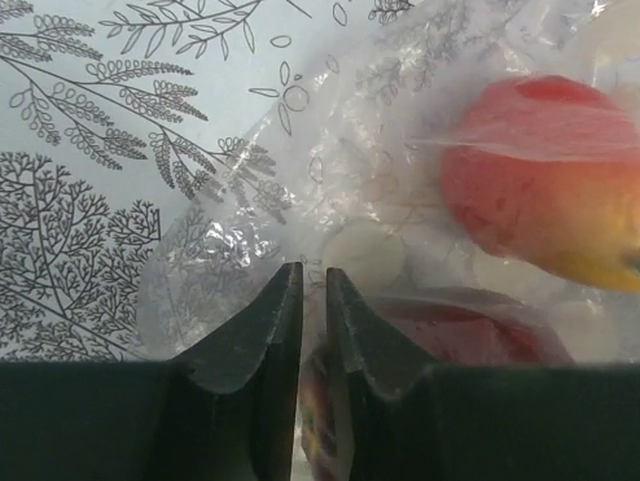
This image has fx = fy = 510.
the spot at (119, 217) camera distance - 0.154 m
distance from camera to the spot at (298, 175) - 0.167 m
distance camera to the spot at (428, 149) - 0.177 m
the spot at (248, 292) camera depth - 0.173 m
